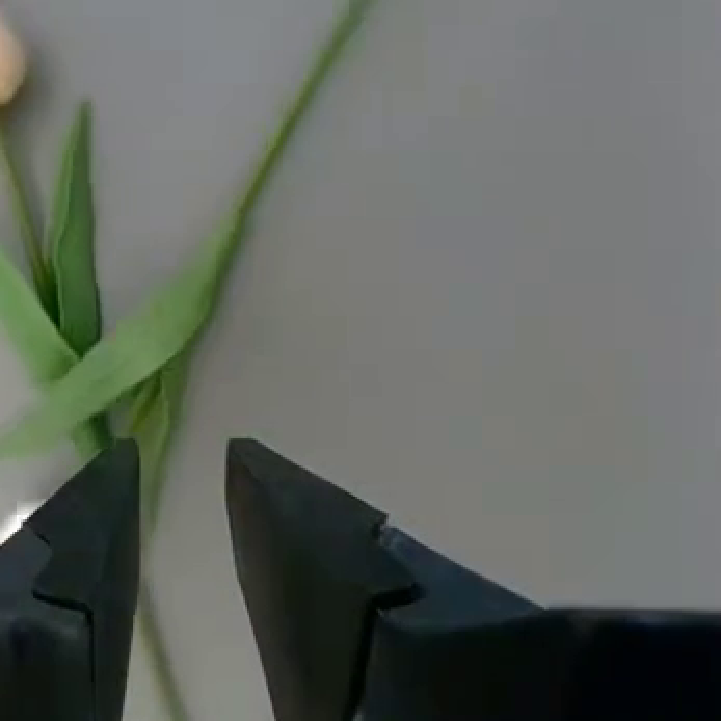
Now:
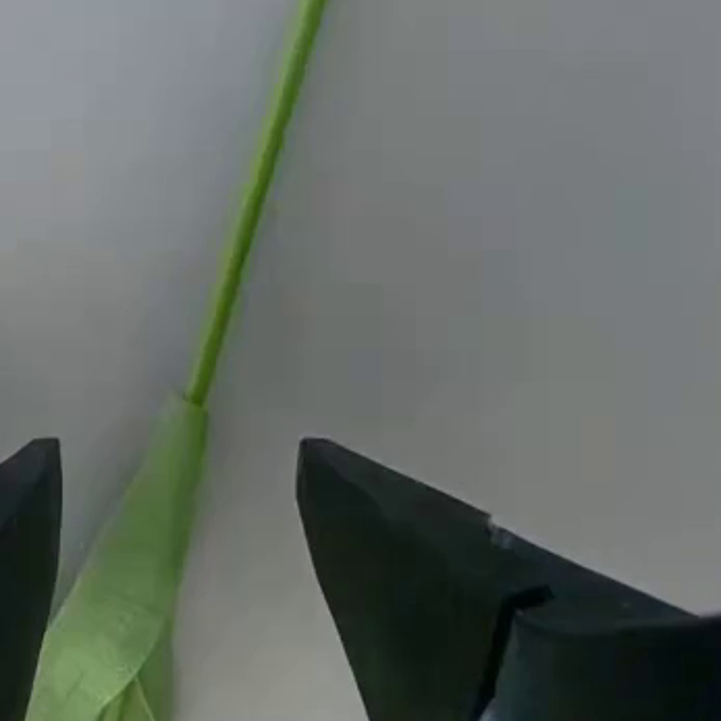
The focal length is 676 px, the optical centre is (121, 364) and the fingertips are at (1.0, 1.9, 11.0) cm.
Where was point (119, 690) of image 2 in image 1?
[153, 370]
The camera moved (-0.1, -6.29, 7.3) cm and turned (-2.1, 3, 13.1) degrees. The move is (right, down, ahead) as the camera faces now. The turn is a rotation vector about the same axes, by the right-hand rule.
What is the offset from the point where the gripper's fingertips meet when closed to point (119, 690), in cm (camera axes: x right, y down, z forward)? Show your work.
Same point in image 1: (153, 370)
Lens distortion: small
With the camera's turn undone = (153, 370) rotated by (2.1, -3, -13.1) degrees = (116, 342)
Parallax in y = 342 − 690 = -348 px
Pixels from centre = 342 − 364 = -22 px
Depth = (focal length × move down − pixels from centre × move ahead) ÷ parallax = (676 × (-6.29) − (-22) × 7.3) ÷ (-348) = (-4252.04 − (-160.6)) ÷ (-348) = -4091.44 ÷ (-348) = 11.8 cm
Right of the camera = (x − centre x) × depth ÷ focal length = (119 − 121) × 11.8 ÷ 676 = 0.0 cm
Down from the camera = (y − centre y) × depth ÷ focal length = (690 − 364) × 11.8 ÷ 676 = 5.7 cm
From the fingertips = (right, down, depth) − fingertips = (0.0, 5.7, 11.8) − (1.0, 1.9, 11.0) = (-1.0, 3.8, 0.8) cm
If I closed now, would that point be between the fingertips? no
